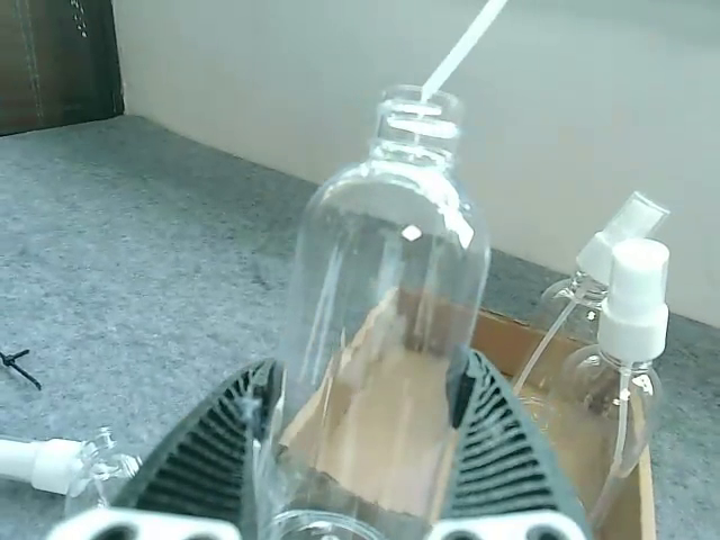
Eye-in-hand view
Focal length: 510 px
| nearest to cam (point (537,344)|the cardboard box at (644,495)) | The cardboard box at (644,495). |
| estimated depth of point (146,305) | 35.5 centimetres. |
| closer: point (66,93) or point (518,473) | Point (518,473). |
